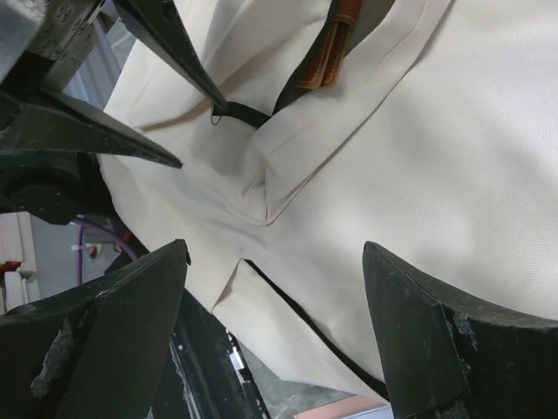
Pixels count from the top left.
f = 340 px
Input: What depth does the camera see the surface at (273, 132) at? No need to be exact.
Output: 22 centimetres
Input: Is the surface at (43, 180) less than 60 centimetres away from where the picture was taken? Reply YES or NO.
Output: YES
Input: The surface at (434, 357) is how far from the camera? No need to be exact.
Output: 8 centimetres
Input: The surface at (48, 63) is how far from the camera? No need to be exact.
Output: 15 centimetres
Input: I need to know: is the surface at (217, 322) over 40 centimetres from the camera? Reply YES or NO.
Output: NO
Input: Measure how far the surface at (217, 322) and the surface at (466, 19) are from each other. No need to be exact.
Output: 29 centimetres
